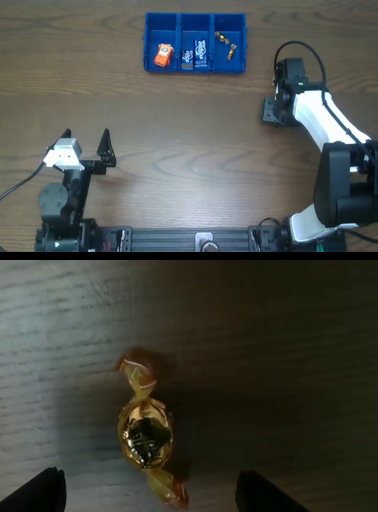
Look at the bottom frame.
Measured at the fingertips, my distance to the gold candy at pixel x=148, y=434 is one centimetre.
